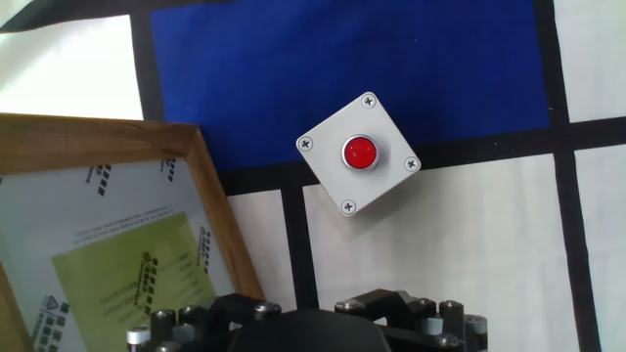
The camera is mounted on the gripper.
Who is nearer to the camera, pixel 224,174 or pixel 341,119?
A) pixel 341,119
B) pixel 224,174
A) pixel 341,119
Guess how far pixel 274,246 is from the lens.
A) 42.7 centimeters
B) 11.5 centimeters
C) 17.8 centimeters
D) 27.5 centimeters
A) 42.7 centimeters
I'd like the distance from the camera to pixel 494,91.
A) 130.9 centimeters
B) 43.2 centimeters
C) 24.8 centimeters
D) 75.2 centimeters
B) 43.2 centimeters
Pixel 158,198 and pixel 84,207: which of them is farther from the lens?
A) pixel 84,207
B) pixel 158,198
B) pixel 158,198
What's the distance to pixel 87,87 from the camera position?
A) 42.1 centimeters
B) 10.7 centimeters
C) 16.9 centimeters
D) 26.6 centimeters
A) 42.1 centimeters
